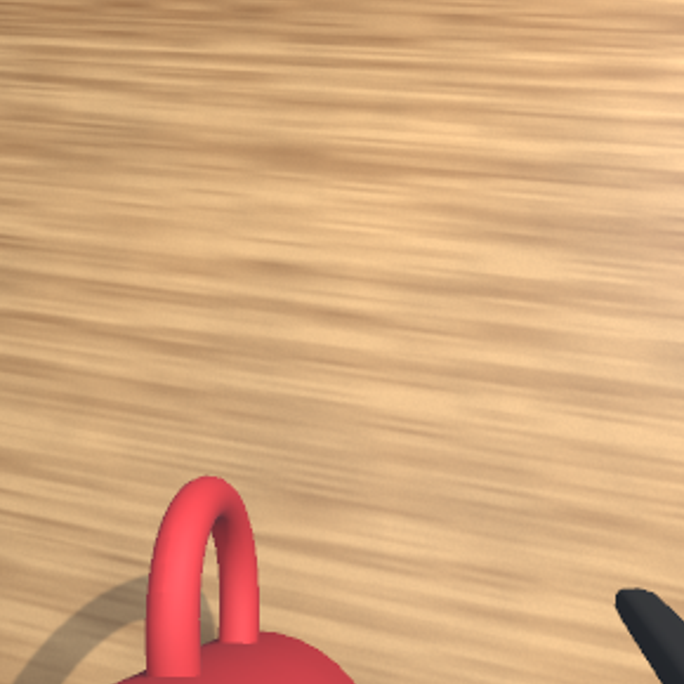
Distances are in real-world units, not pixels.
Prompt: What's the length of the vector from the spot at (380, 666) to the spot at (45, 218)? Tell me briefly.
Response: About 6.8 inches.

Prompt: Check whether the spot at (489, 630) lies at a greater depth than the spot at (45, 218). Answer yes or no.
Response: No

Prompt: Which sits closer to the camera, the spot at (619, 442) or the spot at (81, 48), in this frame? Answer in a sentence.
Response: The spot at (619, 442) is closer.

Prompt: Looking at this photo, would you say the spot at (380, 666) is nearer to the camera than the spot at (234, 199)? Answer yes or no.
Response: Yes

